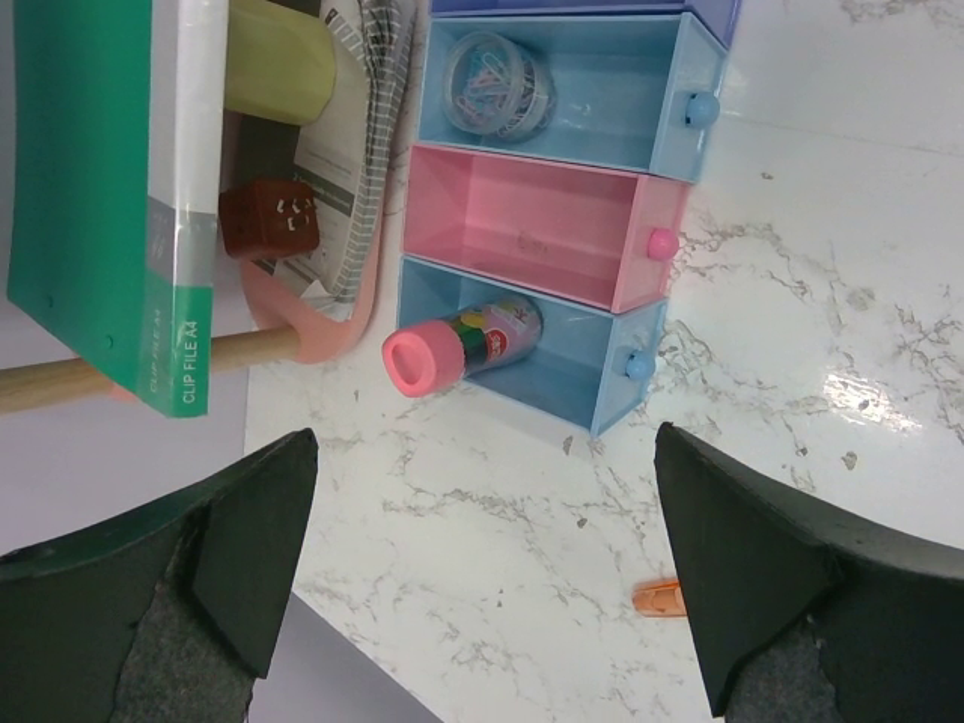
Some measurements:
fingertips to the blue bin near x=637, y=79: 30.5 cm.
